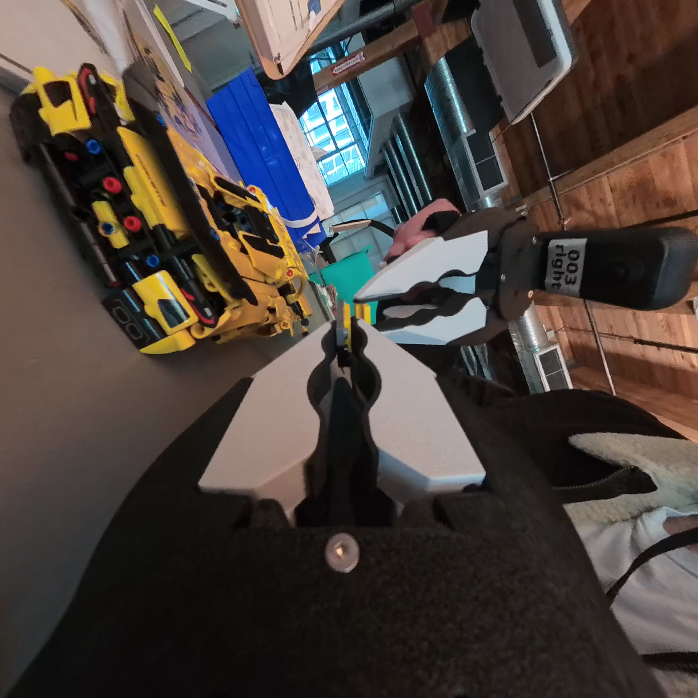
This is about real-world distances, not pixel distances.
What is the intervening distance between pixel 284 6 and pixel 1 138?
43.3 centimetres

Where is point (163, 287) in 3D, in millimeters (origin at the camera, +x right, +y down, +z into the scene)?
(-77, -25, 121)

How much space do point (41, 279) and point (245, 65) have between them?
484.9 centimetres

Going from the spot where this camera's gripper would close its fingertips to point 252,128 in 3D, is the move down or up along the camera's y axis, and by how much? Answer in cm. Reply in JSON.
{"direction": "up", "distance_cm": 38.2}

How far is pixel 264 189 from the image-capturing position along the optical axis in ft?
1.816

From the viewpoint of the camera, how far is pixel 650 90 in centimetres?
213.4

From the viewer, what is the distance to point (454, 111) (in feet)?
10.316

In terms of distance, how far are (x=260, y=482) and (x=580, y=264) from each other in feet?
0.769

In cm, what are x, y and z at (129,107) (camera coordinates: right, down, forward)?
(-8.9, -9.7, 11.8)

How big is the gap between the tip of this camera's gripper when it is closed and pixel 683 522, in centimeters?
36.6

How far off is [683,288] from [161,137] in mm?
263

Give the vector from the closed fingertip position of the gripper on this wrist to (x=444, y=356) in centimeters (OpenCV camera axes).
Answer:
(11.5, 2.4, 19.8)

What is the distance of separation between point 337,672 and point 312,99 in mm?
1920

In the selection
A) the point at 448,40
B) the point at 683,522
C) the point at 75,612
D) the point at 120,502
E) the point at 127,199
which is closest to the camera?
the point at 75,612

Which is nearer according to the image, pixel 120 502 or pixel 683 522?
pixel 120 502

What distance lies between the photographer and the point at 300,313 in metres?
0.282

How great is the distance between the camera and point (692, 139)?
2029mm

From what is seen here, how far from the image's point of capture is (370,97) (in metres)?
4.730

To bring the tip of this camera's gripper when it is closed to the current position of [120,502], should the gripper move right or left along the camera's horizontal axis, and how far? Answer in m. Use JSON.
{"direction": "left", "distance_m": 0.075}

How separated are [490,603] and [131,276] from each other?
0.149 m

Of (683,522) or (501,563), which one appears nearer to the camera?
(501,563)

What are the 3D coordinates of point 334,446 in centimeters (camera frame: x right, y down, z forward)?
(-1.6, 10.9, 32.7)

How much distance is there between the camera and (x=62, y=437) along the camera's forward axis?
0.089 metres

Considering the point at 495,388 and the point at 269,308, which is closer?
the point at 269,308

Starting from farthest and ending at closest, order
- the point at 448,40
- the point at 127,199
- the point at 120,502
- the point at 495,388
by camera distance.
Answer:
the point at 448,40 > the point at 495,388 > the point at 127,199 > the point at 120,502

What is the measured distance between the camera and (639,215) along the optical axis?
255.6 centimetres

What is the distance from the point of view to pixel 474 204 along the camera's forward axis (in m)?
3.446
